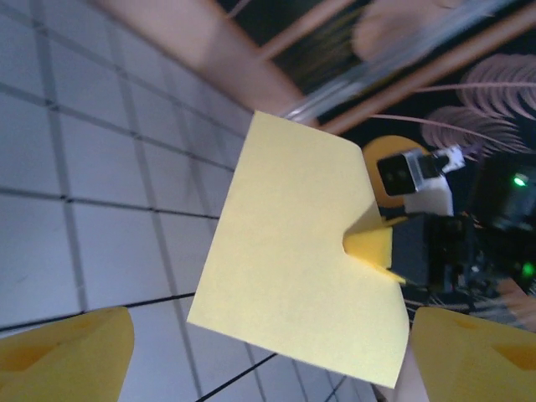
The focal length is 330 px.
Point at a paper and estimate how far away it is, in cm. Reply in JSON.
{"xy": [281, 289], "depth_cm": 26.2}
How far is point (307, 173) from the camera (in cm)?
28.4
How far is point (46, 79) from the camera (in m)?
0.324
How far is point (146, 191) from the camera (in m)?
0.375
